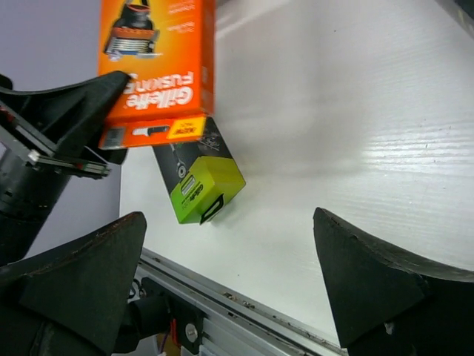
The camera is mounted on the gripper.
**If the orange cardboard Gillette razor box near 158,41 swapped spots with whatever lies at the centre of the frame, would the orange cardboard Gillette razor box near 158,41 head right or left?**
right

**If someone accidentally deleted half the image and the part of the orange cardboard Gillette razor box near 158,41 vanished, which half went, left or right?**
left

